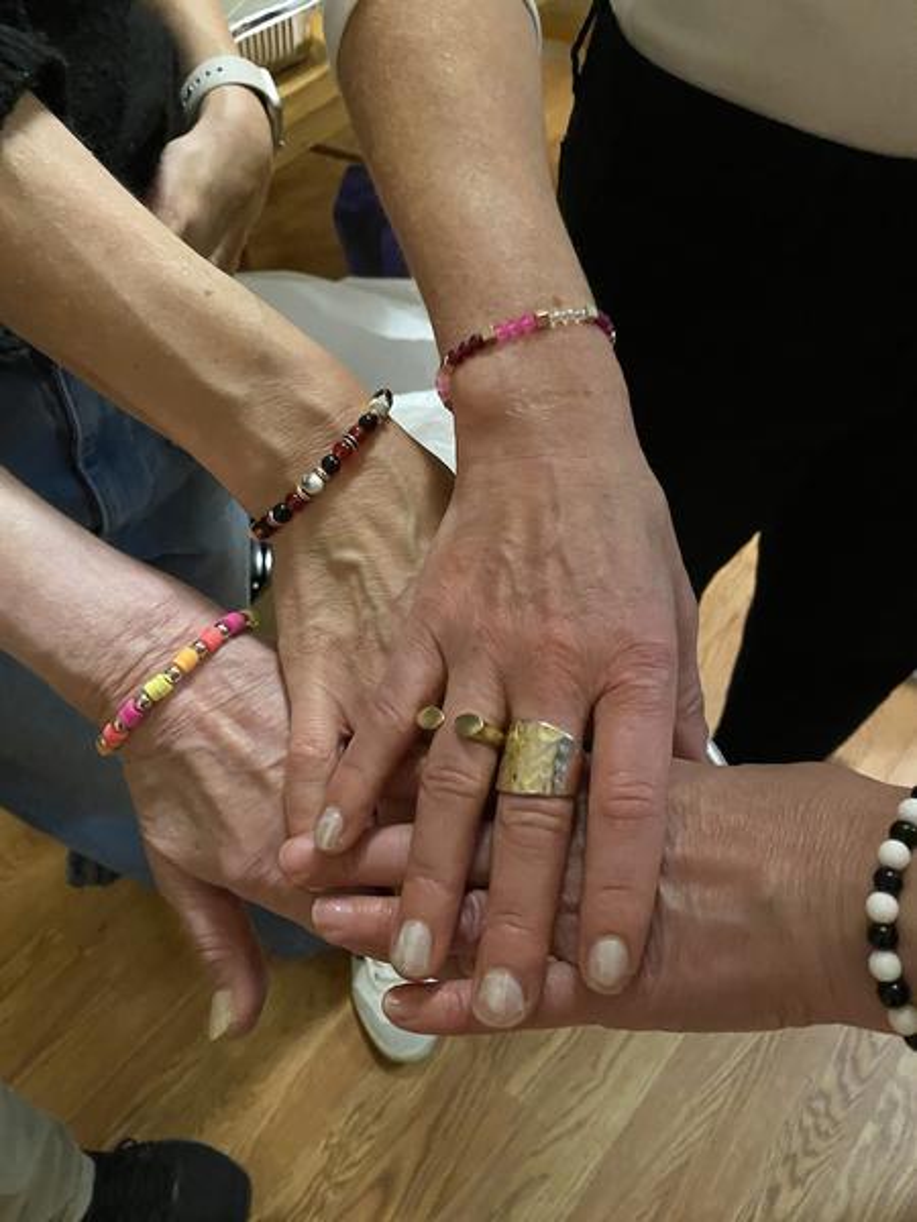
the wristwatch at (233,78)_width = 4 centimeters
the sneaker at (168,1184) observed depth = 110 centimeters
the wristwatch at (233,78) observed depth = 90 centimeters
